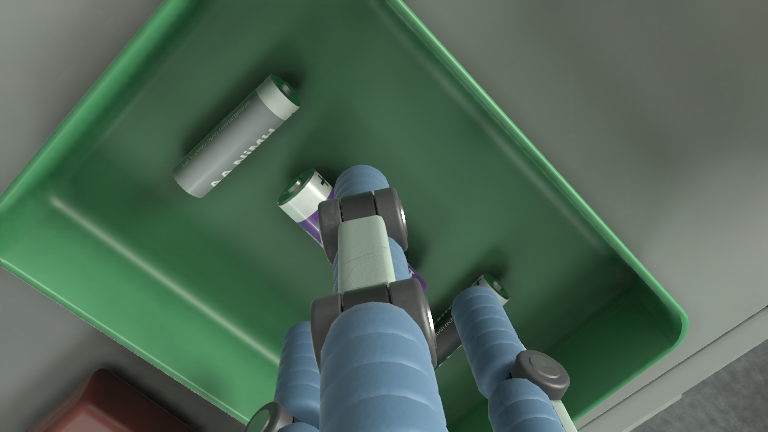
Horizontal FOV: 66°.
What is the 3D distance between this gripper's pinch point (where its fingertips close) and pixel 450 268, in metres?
0.07

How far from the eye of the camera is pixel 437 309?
0.818ft

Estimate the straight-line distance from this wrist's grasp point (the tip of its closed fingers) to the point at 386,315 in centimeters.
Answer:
9.1

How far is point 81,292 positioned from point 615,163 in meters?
0.20

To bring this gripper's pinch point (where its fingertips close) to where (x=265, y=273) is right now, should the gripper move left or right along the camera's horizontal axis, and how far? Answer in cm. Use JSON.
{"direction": "left", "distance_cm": 4.7}

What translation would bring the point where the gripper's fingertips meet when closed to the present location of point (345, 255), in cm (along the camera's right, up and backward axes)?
(-0.8, 1.8, 6.3)

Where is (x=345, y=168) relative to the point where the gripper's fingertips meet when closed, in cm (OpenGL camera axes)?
(-1.5, 4.4, -4.6)

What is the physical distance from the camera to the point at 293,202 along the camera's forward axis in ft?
0.67

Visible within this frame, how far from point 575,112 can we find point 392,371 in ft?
0.57

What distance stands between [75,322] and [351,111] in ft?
0.47

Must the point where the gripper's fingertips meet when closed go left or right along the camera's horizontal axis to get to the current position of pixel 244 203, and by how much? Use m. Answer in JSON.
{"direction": "left", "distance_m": 0.053}

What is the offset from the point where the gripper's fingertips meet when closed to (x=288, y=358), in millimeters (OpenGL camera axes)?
(-29, -16, -1)

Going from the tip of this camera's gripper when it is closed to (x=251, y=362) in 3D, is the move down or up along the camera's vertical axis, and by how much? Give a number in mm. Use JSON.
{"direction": "down", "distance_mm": 33}

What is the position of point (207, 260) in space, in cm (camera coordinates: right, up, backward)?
(-6.9, -1.7, -23.1)

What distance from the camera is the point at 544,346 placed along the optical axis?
0.26m

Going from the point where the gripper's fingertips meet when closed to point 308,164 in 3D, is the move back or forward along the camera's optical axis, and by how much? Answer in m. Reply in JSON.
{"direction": "forward", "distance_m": 0.044}

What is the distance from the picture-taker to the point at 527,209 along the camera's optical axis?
23.3cm

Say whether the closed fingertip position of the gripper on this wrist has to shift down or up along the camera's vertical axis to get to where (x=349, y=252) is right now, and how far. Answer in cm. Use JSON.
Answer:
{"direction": "up", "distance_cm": 1.9}

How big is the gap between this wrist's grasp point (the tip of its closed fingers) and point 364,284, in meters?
0.07

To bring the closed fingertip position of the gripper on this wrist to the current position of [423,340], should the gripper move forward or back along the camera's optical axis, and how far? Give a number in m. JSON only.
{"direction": "back", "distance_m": 0.090}
